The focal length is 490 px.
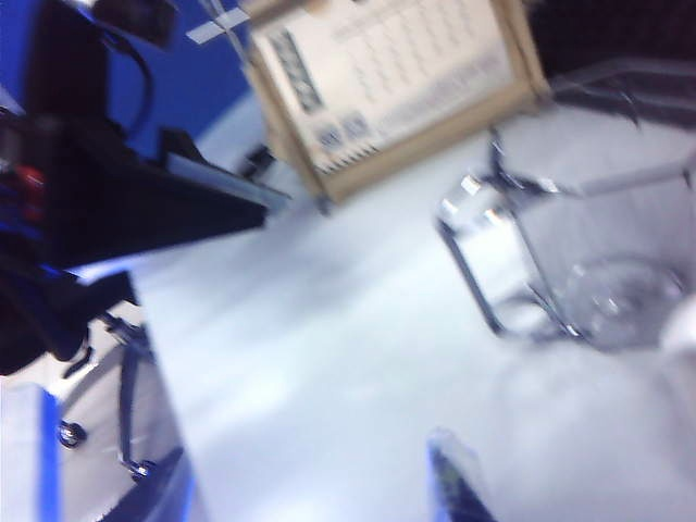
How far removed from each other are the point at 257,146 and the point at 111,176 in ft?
0.966

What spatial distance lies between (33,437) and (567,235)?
1.284ft

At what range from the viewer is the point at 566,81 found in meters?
0.356

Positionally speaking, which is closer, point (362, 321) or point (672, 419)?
point (672, 419)

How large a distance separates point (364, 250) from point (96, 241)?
0.592 ft

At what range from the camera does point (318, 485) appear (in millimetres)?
234

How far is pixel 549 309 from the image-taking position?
9.87 inches

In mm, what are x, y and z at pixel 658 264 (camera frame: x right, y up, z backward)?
(149, -3, -244)

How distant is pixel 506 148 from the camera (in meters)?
0.363

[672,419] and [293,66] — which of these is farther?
[293,66]

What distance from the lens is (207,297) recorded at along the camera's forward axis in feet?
1.258

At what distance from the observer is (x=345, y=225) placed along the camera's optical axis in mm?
377

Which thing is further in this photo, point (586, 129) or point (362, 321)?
point (586, 129)

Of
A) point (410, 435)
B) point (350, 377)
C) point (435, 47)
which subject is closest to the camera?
point (410, 435)

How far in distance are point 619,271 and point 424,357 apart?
0.107 meters

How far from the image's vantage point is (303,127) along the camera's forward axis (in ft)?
1.237

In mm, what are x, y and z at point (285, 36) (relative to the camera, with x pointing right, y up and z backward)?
(-50, 162, -360)

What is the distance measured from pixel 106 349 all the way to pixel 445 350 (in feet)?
5.282

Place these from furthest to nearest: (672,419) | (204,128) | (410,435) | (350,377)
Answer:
(204,128)
(350,377)
(410,435)
(672,419)

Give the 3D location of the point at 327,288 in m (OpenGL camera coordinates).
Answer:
(-0.018, -0.020, -0.332)

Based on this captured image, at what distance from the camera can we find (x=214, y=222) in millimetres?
212

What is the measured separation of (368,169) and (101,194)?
0.716ft

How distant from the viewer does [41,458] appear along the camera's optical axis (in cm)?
35.1
